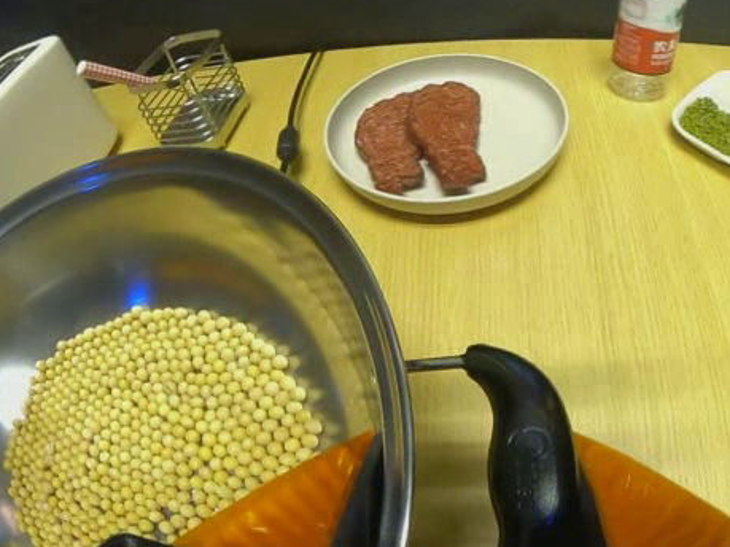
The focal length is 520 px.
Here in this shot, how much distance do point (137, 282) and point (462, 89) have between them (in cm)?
33.7

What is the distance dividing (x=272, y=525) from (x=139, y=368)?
14.8 cm

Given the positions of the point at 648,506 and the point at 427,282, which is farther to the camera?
the point at 427,282

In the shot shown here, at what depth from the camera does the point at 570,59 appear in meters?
0.469

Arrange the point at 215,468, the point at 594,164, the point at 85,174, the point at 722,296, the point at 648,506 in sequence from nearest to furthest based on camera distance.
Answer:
1. the point at 648,506
2. the point at 215,468
3. the point at 85,174
4. the point at 722,296
5. the point at 594,164

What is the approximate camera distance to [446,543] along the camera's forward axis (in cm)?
23.2

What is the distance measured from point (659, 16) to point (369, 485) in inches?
17.31

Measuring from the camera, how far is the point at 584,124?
403 mm

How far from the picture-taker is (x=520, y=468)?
0.103m

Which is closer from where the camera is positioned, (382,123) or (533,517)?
(533,517)

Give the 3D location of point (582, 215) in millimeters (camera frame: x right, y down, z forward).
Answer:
(159, -47, 347)

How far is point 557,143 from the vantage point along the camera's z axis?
1.215ft

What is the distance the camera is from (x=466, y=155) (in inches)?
14.97

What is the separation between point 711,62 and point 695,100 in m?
0.121

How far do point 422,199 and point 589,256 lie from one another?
12.6cm

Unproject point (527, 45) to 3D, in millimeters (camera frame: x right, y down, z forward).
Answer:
(176, -293, 501)

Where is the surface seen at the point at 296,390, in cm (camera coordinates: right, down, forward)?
(-2.8, 5.2, 19.4)

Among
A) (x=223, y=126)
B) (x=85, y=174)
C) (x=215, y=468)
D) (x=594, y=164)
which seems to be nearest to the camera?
(x=215, y=468)

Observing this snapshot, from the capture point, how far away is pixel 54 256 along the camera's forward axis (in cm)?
22.2

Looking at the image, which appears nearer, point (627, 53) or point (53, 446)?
point (53, 446)

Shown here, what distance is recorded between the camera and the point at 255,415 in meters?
0.194

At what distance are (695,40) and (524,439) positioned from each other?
59.0 cm

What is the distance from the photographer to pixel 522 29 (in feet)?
1.637
